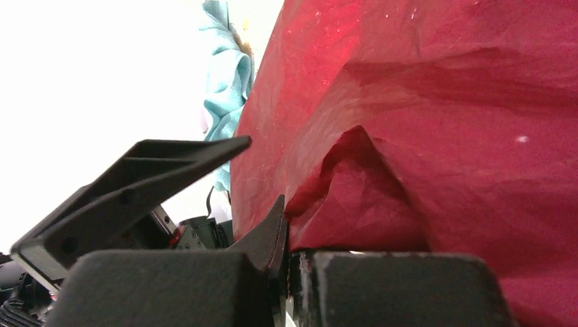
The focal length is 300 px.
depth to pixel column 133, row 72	56.9 centimeters
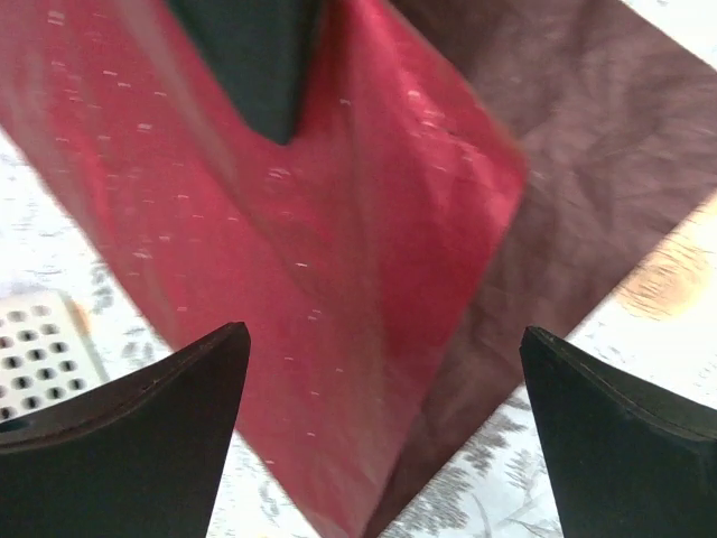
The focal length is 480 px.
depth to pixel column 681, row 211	19.2 centimeters
